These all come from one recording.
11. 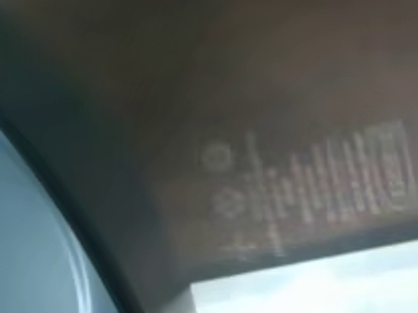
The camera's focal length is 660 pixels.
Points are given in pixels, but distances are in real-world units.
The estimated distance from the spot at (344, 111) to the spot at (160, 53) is 6.1 centimetres.
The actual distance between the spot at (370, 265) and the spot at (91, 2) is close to 12.3 centimetres.
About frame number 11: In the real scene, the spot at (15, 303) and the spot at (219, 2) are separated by 11.3 centimetres, point to point.
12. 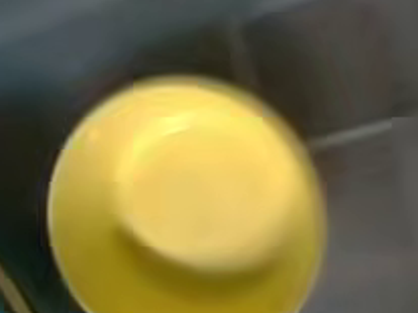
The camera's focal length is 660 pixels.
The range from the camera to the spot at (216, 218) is 31.9 centimetres.
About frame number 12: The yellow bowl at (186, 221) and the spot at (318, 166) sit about 7.0 centimetres from each other.
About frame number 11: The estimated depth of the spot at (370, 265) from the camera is 19.9 centimetres.
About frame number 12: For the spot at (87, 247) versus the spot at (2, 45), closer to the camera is the spot at (87, 247).
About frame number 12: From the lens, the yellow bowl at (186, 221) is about 32.4 centimetres away.
